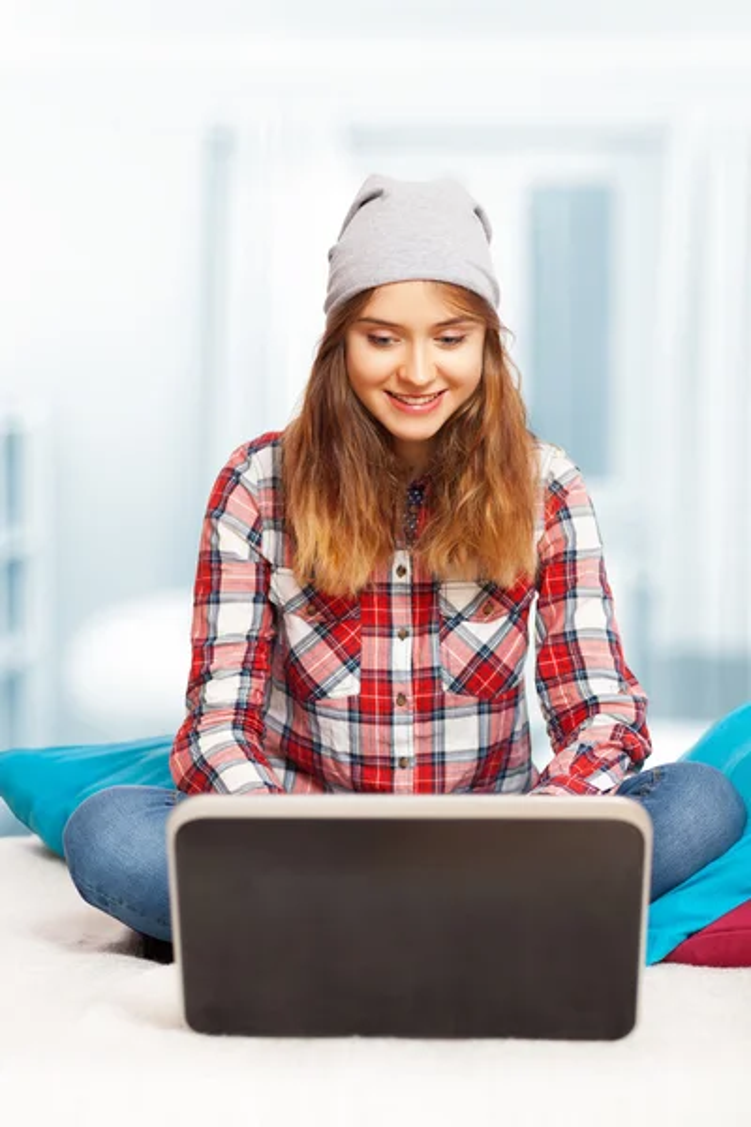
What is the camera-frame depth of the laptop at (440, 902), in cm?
192.5
